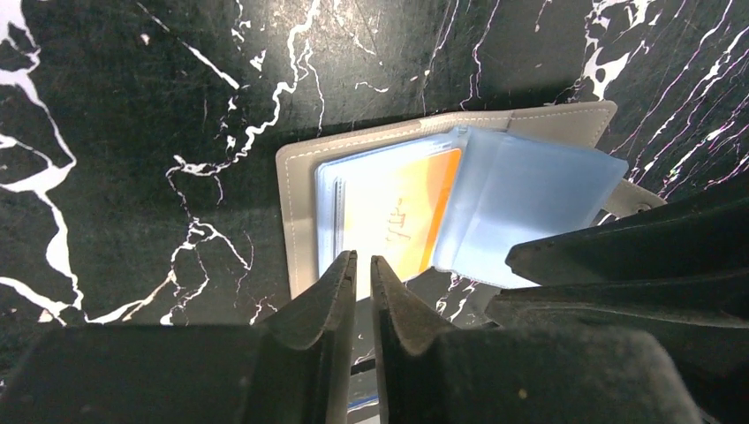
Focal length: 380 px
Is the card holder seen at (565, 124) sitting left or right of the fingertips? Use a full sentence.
Compared with the jaws, the card holder seen at (565, 124) is off to the right.
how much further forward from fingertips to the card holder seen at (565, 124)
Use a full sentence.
The forward offset of the card holder seen at (565, 124) from the gripper's fingertips along the tool axis is 7.0 cm.
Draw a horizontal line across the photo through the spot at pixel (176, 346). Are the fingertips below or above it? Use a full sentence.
In the photo, the fingertips are above the spot at pixel (176, 346).
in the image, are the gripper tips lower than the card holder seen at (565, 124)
Yes.
